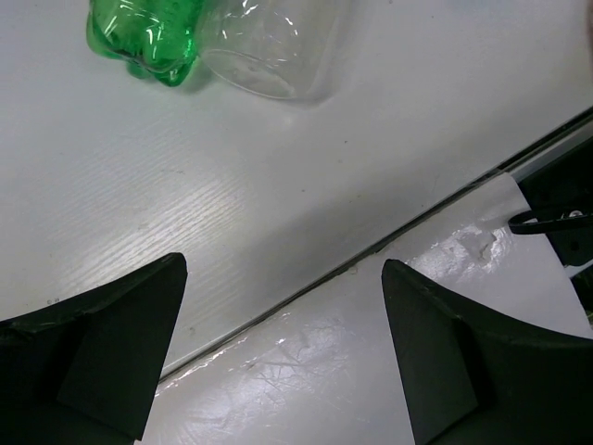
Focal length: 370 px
Question: Which is further off, pixel column 21, row 339 or pixel column 118, row 321? Use a full sentence.
Answer: Of the two, pixel column 21, row 339 and pixel column 118, row 321, the farther is pixel column 118, row 321.

Question: Depth to pixel column 96, row 72, please. Use a full sentence.
Answer: The distance from the camera to pixel column 96, row 72 comes out to 0.244m.

Question: Kindly provide the distance between pixel column 118, row 321 and pixel column 574, row 69. Use a full sentence.
Answer: The real-world distance between pixel column 118, row 321 and pixel column 574, row 69 is approximately 0.321m.

Question: Pixel column 44, row 64 is less than 0.1m from camera, true?
Answer: No.

Question: Has pixel column 574, row 69 got more than 0.2m of space between it and the camera?
Answer: Yes.

Question: dist pixel column 322, row 306 to pixel column 335, row 368? Use a full sentence.
Answer: A string stretched from pixel column 322, row 306 to pixel column 335, row 368 would measure 0.044m.

